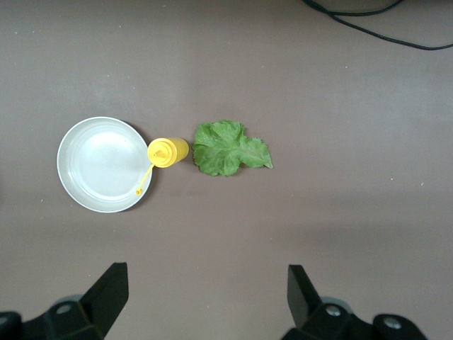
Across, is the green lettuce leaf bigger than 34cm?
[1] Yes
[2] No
2
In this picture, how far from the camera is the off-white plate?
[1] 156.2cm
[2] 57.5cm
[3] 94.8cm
2
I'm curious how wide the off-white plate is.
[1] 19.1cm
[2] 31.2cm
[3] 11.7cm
1
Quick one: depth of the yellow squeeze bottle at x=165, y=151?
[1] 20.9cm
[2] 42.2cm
2
